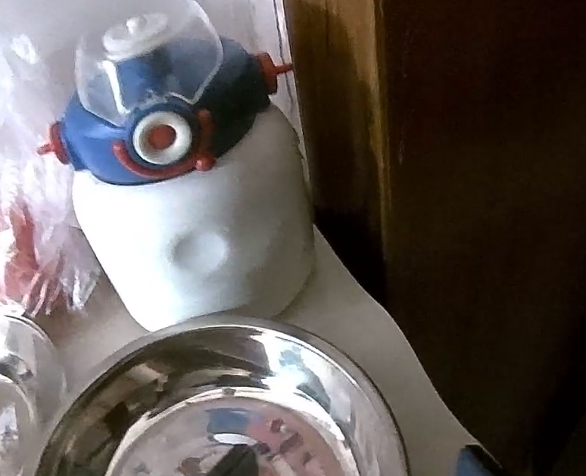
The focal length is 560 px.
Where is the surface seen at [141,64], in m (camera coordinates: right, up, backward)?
(-0.060, 0.069, -0.208)

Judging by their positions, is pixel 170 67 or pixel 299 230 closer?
pixel 170 67

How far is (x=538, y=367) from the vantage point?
475 millimetres

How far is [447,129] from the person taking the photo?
0.263 metres

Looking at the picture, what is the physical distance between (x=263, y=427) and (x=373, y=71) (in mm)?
157

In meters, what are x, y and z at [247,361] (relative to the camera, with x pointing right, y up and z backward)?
(-0.020, -0.052, -0.236)

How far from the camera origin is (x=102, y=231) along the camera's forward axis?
0.814 ft

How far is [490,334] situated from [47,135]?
0.329 metres

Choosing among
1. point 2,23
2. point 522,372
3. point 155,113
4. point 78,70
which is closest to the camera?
point 155,113

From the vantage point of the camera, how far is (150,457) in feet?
0.752

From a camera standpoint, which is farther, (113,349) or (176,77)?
(113,349)

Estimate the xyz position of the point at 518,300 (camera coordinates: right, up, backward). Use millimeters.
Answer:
(164, -43, -385)

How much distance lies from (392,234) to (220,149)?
0.366ft

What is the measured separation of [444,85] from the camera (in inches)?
9.71

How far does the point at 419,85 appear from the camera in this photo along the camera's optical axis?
242 millimetres

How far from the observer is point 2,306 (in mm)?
294

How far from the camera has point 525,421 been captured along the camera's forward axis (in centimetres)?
54.8

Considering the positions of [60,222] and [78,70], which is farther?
[60,222]

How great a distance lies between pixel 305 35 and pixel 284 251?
0.352 feet

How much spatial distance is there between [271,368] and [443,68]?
0.153 m

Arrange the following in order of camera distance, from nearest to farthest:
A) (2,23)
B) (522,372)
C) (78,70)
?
(78,70)
(2,23)
(522,372)

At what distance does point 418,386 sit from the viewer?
24.2cm

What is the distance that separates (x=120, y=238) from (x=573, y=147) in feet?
0.854
